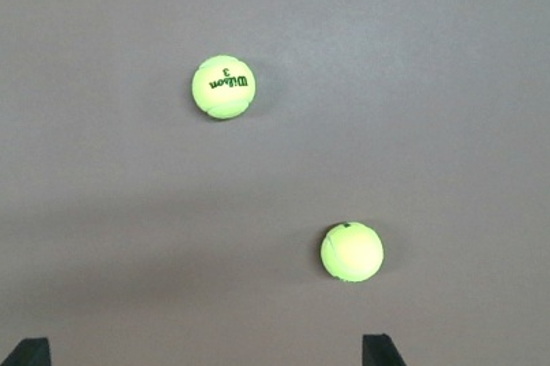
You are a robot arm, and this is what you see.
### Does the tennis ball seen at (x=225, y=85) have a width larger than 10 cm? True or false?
false

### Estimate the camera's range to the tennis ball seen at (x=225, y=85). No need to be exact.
roughly 0.55 m

